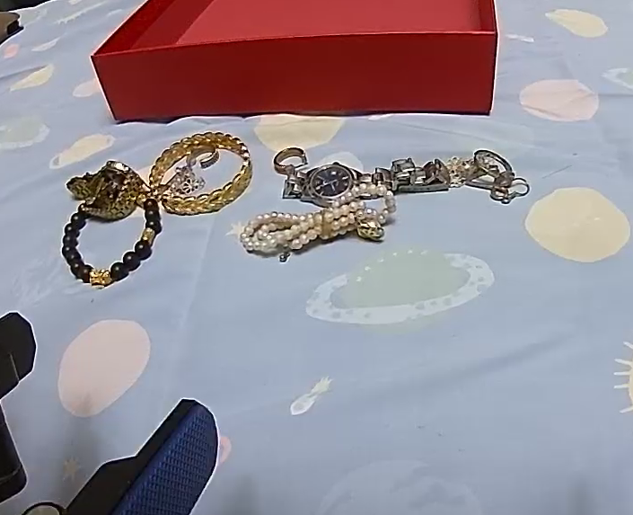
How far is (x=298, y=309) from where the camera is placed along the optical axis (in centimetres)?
22.3

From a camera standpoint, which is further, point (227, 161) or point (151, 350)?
point (227, 161)

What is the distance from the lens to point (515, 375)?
18.5 centimetres

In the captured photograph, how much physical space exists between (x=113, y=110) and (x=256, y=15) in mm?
152

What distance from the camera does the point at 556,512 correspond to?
0.492 ft

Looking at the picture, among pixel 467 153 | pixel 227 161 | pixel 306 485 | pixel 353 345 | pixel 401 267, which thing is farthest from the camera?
pixel 227 161

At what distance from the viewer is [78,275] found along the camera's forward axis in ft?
0.841

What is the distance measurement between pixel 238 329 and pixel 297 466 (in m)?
0.064

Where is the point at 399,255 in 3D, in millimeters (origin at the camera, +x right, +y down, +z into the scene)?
(35, -1, 233)

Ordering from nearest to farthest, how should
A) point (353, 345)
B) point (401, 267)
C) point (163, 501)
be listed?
1. point (163, 501)
2. point (353, 345)
3. point (401, 267)

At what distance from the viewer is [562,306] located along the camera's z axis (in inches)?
7.87

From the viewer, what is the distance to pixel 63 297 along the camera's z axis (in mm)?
250

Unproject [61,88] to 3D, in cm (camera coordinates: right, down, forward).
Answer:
(-21.2, -13.0, 40.0)

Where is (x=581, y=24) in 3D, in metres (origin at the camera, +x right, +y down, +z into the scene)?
(0.190, -0.175, 0.350)

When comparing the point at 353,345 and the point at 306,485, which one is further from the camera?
the point at 353,345

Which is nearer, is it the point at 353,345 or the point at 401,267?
the point at 353,345

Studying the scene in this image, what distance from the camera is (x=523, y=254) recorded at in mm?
221

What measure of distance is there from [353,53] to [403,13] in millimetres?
139

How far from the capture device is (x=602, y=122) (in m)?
0.271

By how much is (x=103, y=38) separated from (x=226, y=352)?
0.364 m

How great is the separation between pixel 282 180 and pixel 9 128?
0.252 meters

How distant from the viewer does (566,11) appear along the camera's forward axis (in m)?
0.365

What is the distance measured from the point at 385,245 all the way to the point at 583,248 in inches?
3.39
